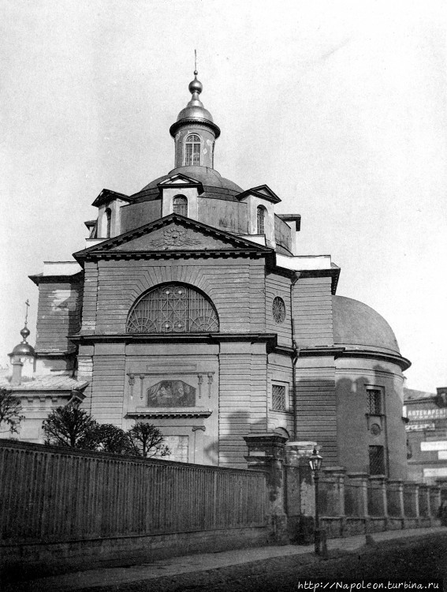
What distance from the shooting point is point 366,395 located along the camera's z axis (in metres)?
38.8

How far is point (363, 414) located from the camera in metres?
38.2

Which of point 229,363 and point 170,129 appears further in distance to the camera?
point 170,129

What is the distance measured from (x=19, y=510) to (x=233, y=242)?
72.7 ft

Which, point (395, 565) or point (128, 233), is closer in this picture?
point (395, 565)

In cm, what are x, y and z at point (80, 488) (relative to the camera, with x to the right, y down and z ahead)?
(-298, 399, 1544)

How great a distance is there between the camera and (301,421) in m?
35.8

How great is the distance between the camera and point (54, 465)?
1473cm

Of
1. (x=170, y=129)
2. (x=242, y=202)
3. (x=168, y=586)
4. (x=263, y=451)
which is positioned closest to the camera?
(x=168, y=586)

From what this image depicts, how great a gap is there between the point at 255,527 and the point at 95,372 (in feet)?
43.9

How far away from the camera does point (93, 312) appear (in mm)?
34281

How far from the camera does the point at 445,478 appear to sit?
44.7 m

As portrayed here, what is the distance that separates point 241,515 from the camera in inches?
848

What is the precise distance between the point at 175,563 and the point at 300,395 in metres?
20.4

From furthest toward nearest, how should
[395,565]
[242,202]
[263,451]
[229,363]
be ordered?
[242,202], [229,363], [263,451], [395,565]

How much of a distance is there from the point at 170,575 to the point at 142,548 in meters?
3.11

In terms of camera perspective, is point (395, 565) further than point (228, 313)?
No

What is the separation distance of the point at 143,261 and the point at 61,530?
2095 centimetres

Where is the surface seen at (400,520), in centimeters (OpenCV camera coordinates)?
(765, 972, 3222)

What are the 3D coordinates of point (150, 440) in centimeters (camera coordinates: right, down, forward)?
(-276, 547, 2828)

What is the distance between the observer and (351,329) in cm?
4038

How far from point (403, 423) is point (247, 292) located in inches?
523

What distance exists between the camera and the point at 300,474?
23.8m
